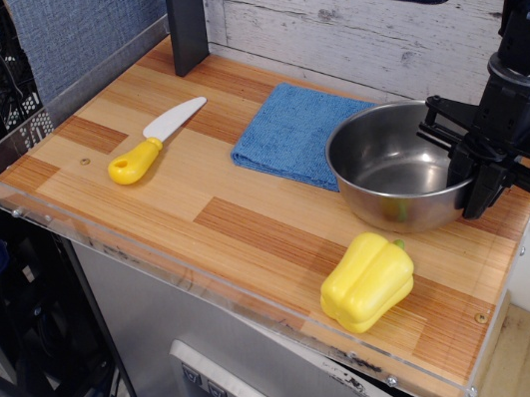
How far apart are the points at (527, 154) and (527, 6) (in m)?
0.086
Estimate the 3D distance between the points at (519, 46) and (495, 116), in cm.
4.6
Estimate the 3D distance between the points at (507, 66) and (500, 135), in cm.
4.4
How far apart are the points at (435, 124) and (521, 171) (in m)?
0.065
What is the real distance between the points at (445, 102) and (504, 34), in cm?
6.2
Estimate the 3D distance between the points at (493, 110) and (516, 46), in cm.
4.2
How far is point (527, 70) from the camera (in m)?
0.341
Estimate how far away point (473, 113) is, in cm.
39.6
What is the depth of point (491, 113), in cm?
36.8
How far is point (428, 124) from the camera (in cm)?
41.3
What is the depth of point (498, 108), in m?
0.364
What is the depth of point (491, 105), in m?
0.366
